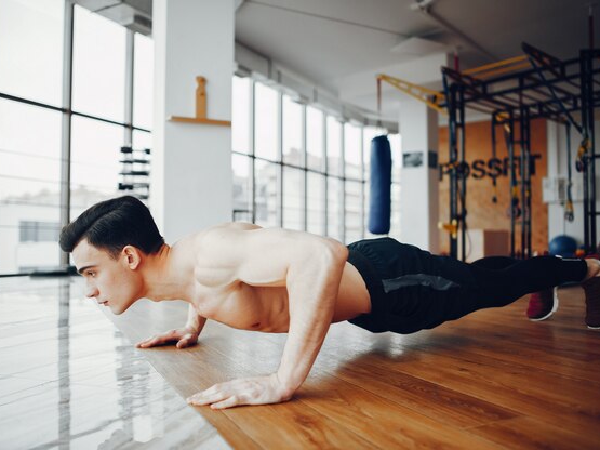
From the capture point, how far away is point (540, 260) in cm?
172

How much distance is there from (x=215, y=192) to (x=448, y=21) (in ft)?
13.9

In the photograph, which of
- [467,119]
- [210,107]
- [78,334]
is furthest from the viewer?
[467,119]

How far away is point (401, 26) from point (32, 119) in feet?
15.1

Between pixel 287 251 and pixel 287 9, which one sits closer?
pixel 287 251

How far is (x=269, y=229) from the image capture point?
116 centimetres

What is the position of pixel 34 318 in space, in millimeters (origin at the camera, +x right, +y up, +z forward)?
(-1291, -454, 2298)

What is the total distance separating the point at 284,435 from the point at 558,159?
32.5 ft

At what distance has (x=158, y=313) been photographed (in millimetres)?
2547

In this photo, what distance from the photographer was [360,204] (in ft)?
33.4

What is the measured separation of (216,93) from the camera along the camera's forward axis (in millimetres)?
3515

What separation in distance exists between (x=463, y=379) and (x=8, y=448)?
104cm

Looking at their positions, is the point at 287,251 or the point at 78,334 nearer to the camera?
the point at 287,251

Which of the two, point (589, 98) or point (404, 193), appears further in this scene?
point (404, 193)

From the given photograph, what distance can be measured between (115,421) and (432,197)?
7.37 m

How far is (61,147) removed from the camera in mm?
5253

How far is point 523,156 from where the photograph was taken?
18.2 ft

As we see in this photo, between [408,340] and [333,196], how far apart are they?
776 centimetres

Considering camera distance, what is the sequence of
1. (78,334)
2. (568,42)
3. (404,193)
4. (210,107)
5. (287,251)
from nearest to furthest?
(287,251) < (78,334) < (210,107) < (568,42) < (404,193)

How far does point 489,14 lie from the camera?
585 centimetres

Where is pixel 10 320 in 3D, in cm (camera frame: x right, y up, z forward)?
(-136, -45, 223)

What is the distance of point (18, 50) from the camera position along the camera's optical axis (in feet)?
16.4

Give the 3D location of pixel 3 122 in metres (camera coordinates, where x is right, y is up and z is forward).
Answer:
(-3.03, 1.04, 4.84)
